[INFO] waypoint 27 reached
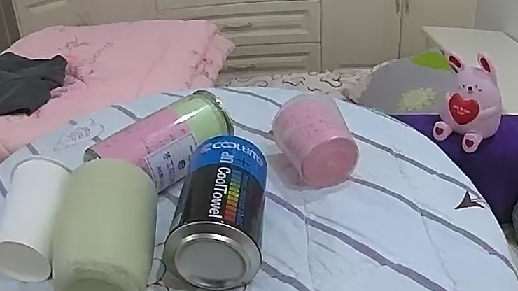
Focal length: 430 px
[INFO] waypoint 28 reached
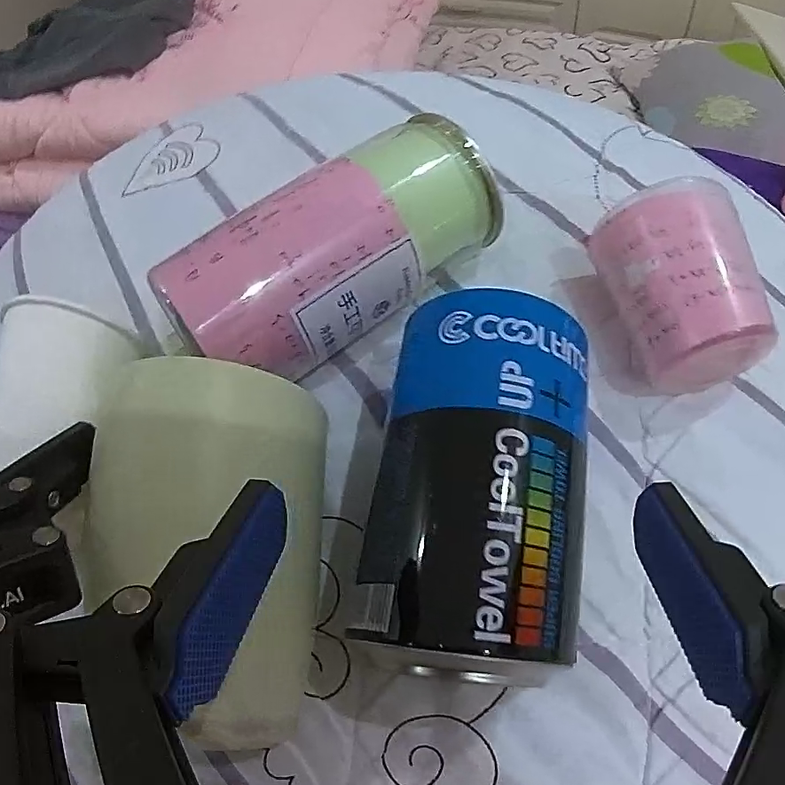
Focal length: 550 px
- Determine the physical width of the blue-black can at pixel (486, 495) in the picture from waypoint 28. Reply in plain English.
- Probably around 0.058 m.
